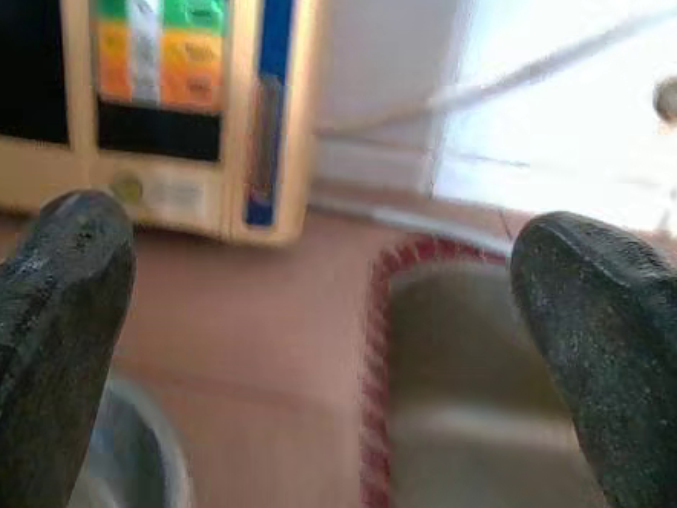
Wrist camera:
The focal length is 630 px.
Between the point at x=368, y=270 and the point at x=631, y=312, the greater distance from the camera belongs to the point at x=368, y=270.
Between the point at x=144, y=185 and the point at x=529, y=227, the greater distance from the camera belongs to the point at x=144, y=185.
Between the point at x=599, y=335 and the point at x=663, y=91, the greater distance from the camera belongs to the point at x=663, y=91.
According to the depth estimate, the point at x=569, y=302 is 8.8cm from the camera.
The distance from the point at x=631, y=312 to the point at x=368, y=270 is 32.8cm.
